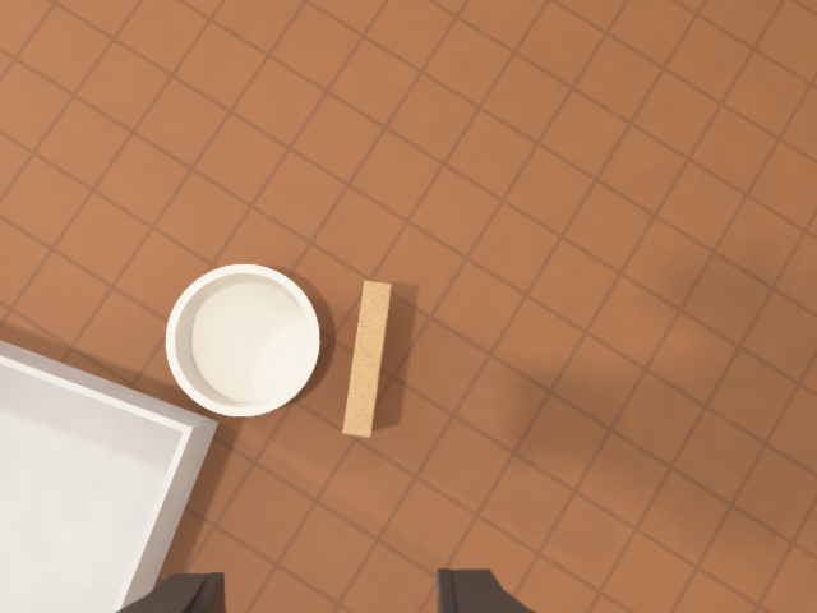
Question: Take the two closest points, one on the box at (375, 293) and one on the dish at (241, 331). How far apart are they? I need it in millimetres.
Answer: 21

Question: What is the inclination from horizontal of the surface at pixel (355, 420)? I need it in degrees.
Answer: 0

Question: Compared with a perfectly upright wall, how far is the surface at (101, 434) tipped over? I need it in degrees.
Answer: 90

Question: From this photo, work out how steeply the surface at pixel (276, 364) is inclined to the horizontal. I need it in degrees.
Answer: 0

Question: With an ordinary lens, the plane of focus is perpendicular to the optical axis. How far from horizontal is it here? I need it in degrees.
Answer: 6

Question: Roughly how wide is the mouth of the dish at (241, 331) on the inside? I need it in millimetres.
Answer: 77

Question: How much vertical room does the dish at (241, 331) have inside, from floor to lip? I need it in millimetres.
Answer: 22

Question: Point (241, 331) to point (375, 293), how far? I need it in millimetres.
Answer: 97

